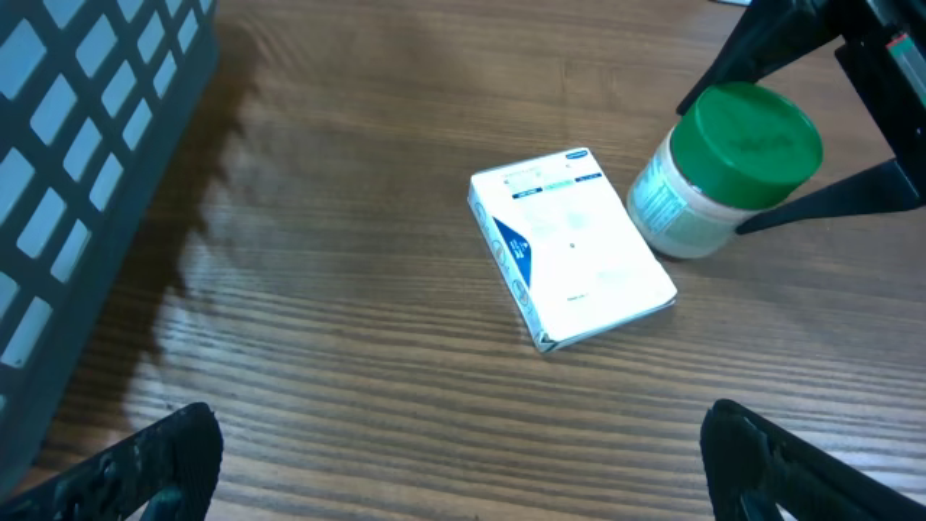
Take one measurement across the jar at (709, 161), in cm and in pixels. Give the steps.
Actual size ≈ 5.9 cm
Edge pixels: (675, 127), (759, 211)
Size in the image = √((759 - 675)² + (211 - 127)²) = 119 px
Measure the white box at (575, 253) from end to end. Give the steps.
Actual size ≈ 10.8 cm
Edge pixels: (531, 159), (610, 327)
Size in the image = √((610 - 531)² + (327 - 159)²) = 186 px
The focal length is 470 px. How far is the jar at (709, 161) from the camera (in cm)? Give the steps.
Depth = focal length · actual size / size in the image = 470 · 5.9 / 119 = 23.3 cm
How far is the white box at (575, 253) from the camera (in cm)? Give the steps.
Depth = focal length · actual size / size in the image = 470 · 10.8 / 186 = 27.3 cm
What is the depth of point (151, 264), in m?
0.254
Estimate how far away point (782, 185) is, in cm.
21.9
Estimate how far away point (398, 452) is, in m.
0.222
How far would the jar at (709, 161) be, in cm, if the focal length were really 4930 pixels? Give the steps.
Depth = focal length · actual size / size in the image = 4930 · 5.9 / 119 = 244.4 cm
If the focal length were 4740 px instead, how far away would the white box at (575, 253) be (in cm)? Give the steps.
Depth = focal length · actual size / size in the image = 4740 · 10.8 / 186 = 275.2 cm
